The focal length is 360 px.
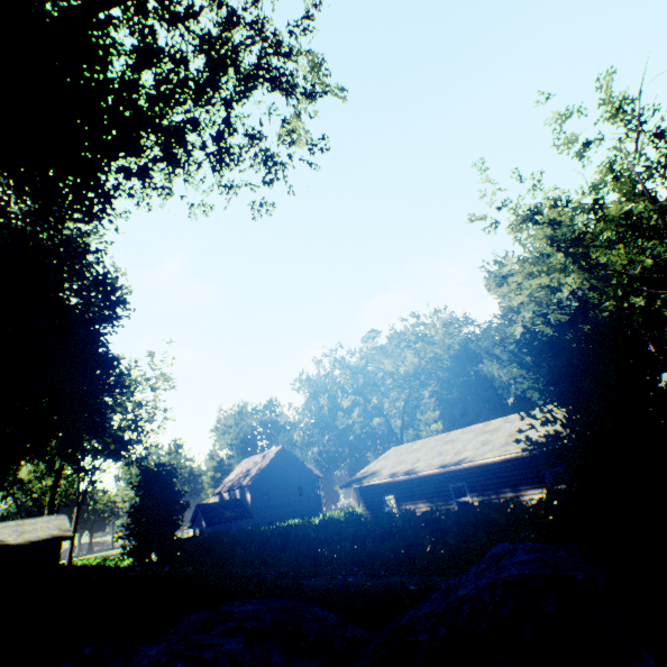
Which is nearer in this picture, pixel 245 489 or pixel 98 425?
pixel 98 425

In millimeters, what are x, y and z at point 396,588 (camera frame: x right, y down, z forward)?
(1013, 4084, 5707)

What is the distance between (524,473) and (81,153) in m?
25.2

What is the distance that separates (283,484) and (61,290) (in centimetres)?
3648

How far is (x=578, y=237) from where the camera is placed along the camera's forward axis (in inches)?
1123

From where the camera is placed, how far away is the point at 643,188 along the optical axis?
74.8 feet

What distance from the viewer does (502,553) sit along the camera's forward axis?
4.69 metres

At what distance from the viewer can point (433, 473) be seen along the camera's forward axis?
20.5 metres

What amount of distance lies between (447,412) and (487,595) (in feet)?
245

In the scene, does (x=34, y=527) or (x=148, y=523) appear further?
(x=34, y=527)

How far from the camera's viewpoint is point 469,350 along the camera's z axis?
69.1m

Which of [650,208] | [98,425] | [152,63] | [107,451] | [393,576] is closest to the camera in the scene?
[393,576]

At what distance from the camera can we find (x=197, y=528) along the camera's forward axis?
42303mm

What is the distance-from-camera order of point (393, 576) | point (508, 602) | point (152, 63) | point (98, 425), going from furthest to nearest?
point (98, 425)
point (152, 63)
point (393, 576)
point (508, 602)

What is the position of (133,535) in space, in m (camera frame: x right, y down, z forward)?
(-12.61, 12.70, 22.36)

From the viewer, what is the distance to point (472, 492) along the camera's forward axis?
18705mm

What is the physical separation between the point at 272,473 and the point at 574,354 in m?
47.2

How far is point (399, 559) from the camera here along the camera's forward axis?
34.2 ft

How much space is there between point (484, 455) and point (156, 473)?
828 inches

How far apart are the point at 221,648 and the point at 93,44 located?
16933mm

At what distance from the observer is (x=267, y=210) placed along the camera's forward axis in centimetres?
1554

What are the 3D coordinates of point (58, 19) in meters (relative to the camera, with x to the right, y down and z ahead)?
(-6.13, -7.00, 8.04)

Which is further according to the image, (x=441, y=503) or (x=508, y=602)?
(x=441, y=503)
